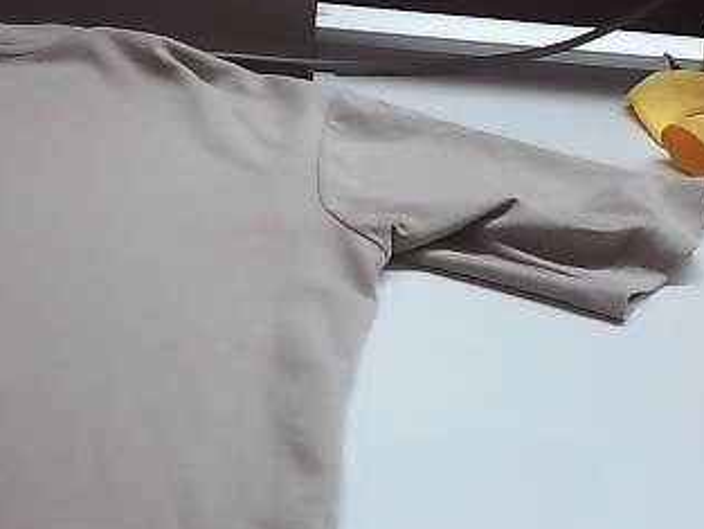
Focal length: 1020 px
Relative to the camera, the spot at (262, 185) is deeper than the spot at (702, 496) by 18.7 cm.
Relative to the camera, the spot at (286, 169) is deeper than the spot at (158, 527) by 23.8 cm.
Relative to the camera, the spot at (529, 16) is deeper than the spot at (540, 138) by 14.5 cm.
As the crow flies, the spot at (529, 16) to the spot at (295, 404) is 51.3 cm.
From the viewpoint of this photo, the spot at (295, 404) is 37.2 cm away.
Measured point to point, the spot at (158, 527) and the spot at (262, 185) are 25.2 cm apart.
